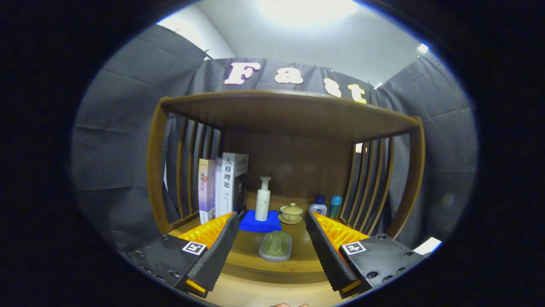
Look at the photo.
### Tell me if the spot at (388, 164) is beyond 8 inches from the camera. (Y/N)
Y

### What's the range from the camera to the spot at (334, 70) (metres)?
1.104 metres

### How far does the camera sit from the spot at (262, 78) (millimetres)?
979 millimetres

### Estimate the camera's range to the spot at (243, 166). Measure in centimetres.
43.9 centimetres

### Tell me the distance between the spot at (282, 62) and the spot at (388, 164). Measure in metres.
1.333 metres

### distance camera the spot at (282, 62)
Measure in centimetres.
102.3 centimetres

